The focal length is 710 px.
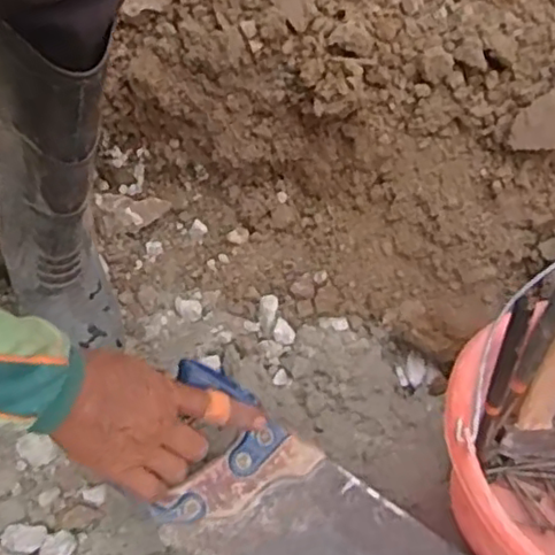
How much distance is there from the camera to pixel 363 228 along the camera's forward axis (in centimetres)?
78.8

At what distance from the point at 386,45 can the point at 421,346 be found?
0.310 m

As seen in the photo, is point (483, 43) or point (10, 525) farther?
point (483, 43)

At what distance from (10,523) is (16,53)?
1.366 feet

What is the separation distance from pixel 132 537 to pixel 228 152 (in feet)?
1.311

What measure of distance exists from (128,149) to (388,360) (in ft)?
1.195

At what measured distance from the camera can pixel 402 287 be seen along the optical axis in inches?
30.87

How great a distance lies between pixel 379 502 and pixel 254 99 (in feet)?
1.371

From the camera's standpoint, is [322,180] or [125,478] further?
[322,180]

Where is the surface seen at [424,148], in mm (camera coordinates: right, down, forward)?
(152, -135, 764)

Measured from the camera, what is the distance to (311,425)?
713mm

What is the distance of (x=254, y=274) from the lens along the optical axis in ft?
2.593

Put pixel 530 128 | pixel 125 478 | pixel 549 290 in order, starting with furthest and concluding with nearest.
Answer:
pixel 530 128 > pixel 549 290 > pixel 125 478

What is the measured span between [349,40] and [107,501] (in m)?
0.508

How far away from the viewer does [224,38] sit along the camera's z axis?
2.409ft

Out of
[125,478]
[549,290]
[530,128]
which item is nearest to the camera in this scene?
[125,478]

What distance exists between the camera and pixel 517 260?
78.3cm

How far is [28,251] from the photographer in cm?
64.5

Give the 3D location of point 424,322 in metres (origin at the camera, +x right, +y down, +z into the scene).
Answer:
(0.147, 0.045, 0.747)

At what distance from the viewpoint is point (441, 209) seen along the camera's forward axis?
29.99 inches

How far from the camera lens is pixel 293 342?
75.2 centimetres

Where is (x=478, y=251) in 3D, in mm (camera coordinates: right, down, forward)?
(208, -28, 775)
